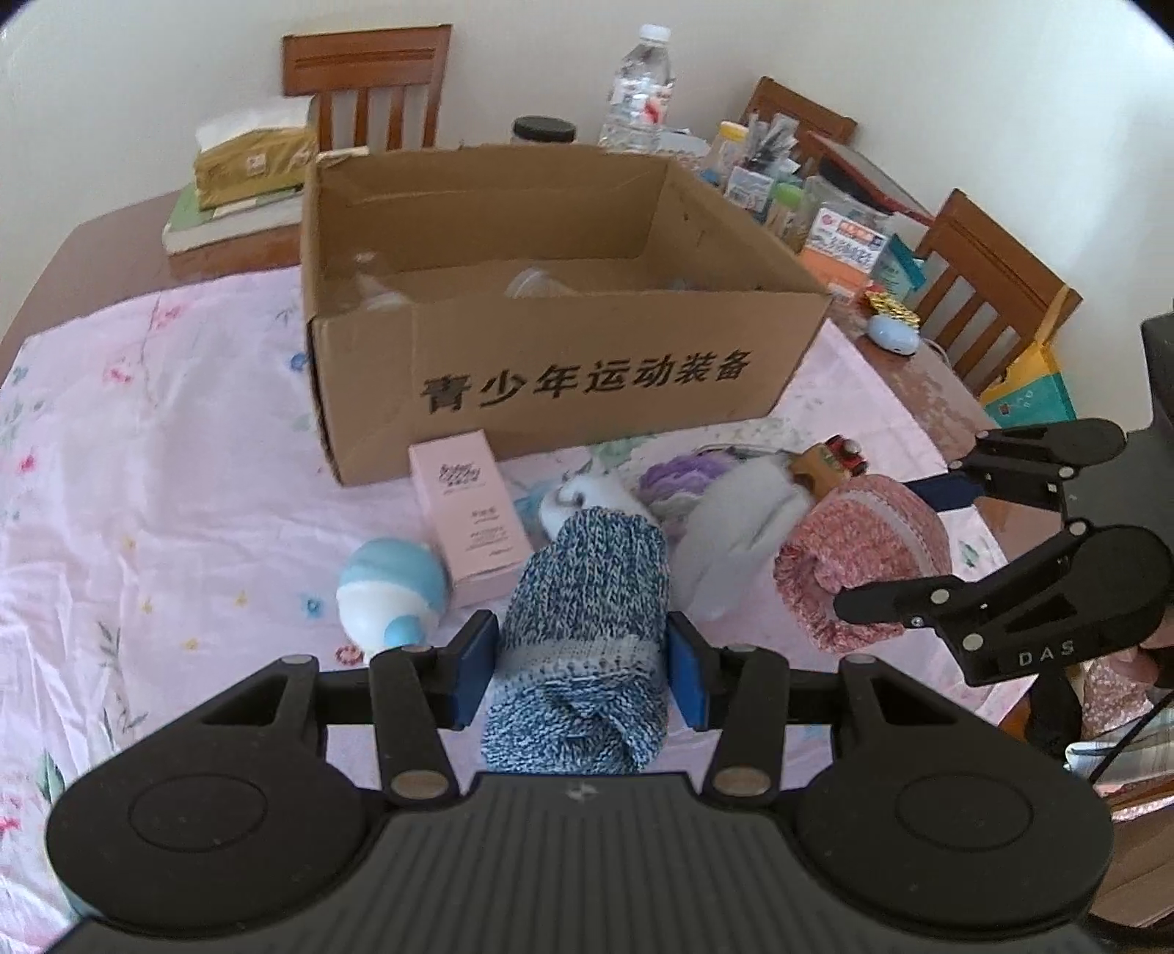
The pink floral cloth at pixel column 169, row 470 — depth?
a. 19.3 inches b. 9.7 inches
b.
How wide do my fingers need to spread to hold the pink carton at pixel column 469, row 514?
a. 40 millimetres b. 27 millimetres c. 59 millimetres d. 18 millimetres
a.
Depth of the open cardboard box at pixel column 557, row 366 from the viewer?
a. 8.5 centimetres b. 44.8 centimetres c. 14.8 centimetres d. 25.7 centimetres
d.
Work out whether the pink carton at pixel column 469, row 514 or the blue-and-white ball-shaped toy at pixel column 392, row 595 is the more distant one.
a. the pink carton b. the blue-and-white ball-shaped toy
a.
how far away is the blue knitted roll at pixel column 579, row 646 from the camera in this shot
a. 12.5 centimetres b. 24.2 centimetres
a.
